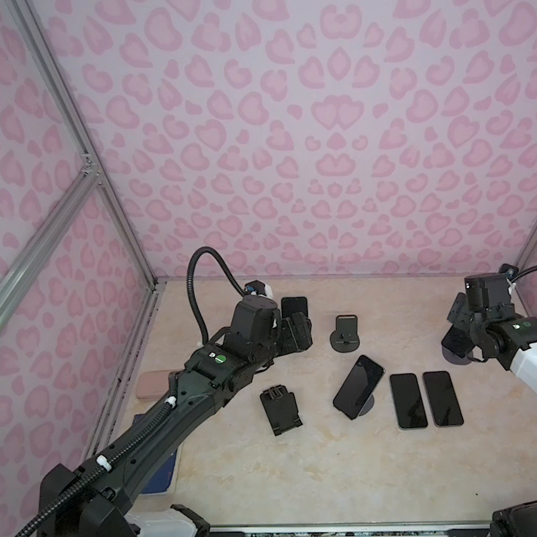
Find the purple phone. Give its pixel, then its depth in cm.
(407, 399), 95.2 cm
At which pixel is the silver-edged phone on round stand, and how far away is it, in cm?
(443, 404), 94.7 cm
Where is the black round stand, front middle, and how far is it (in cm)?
(369, 407), 94.6 cm
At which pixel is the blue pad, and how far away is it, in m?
(167, 477), 0.820 m
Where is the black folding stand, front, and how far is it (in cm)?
(280, 404), 86.5 cm
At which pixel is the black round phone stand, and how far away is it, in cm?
(344, 340), 102.3 cm
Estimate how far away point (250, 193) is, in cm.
103.7
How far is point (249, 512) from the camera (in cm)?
80.5
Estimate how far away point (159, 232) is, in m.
1.12
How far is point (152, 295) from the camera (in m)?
1.22
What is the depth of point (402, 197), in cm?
105.5
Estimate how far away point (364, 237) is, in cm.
115.0
